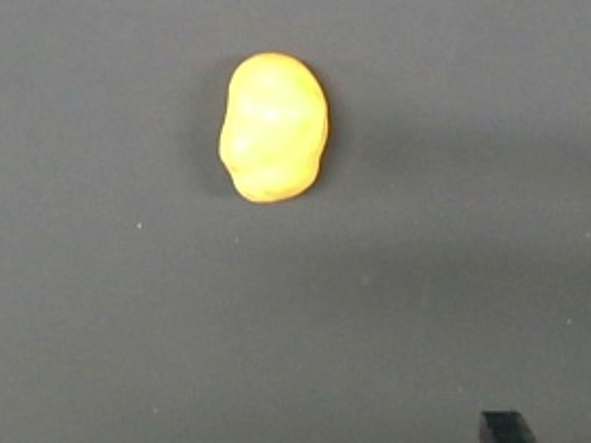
(1) Can you tell me which is farther away, pixel [283, 407] or pixel [302, 167]?
Solution: Pixel [283, 407]
(2) distance camera pixel [11, 411]
Solution: 25 inches
(3) Between pixel [302, 167] and pixel [328, 99], how far is it?
Solution: 2 inches
(4) Report the depth value at pixel [328, 99].
Solution: 21 inches
